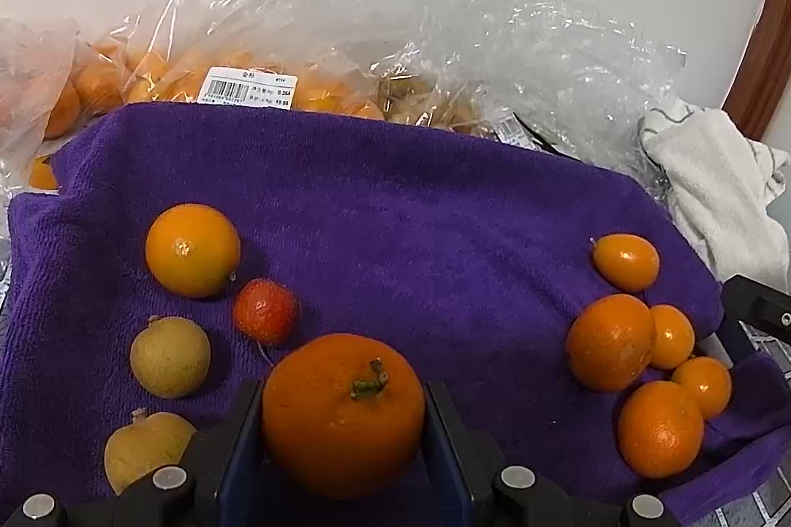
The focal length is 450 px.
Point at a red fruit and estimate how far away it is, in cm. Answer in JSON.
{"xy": [266, 310], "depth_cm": 14.0}
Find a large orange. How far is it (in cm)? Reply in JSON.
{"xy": [343, 414], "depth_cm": 9.4}
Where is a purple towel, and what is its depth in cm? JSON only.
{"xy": [423, 224], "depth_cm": 22.2}
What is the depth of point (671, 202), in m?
0.313
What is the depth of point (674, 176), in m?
0.306
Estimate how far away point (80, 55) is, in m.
0.237
